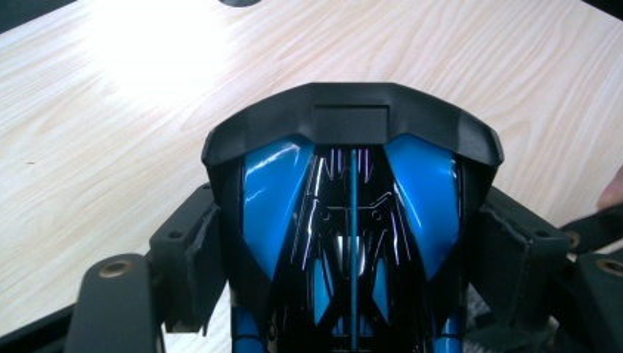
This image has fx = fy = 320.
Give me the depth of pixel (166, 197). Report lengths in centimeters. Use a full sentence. Pixel (166, 197) appears at a camera distance of 20.8cm.
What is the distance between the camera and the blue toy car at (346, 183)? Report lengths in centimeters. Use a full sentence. Measured from the camera, the blue toy car at (346, 183) is 7.4cm away.
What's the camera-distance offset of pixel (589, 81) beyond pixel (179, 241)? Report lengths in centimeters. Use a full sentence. Pixel (589, 81) is farther from the camera than pixel (179, 241) by 21.8cm.
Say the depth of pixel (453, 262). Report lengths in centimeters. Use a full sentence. Relative to the camera, pixel (453, 262) sits at a depth of 7.6cm.
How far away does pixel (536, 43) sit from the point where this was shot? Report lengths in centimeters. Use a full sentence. Along the camera's viewing axis, pixel (536, 43) is 30.2cm out.
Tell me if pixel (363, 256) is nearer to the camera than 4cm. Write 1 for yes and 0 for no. 0
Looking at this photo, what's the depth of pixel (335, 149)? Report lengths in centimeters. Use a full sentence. The image puts pixel (335, 149) at a depth of 7.3cm.
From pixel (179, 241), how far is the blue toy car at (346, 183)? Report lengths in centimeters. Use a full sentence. A straight line from pixel (179, 241) to the blue toy car at (346, 183) would be 3.8cm long.
